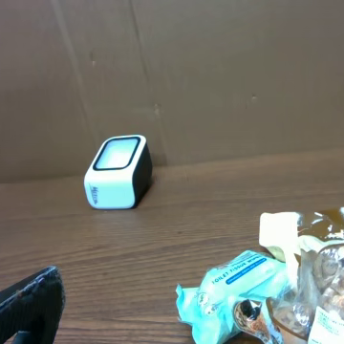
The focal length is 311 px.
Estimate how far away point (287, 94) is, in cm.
57.7
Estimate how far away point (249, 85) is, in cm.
57.9
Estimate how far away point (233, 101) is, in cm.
59.4
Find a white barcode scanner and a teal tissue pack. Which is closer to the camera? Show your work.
White barcode scanner: pixel (117, 172), depth ≈ 50.5 cm
Teal tissue pack: pixel (239, 281), depth ≈ 28.4 cm
Comparison: 28.4 < 50.5
Closer: teal tissue pack
